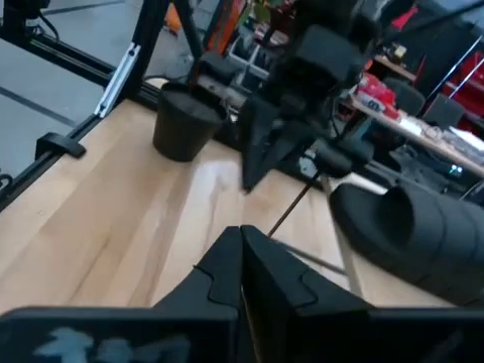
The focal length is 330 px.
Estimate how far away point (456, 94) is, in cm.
395.4
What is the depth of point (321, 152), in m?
0.337
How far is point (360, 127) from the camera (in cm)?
238.6
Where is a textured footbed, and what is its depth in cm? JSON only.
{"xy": [426, 235], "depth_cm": 26.6}
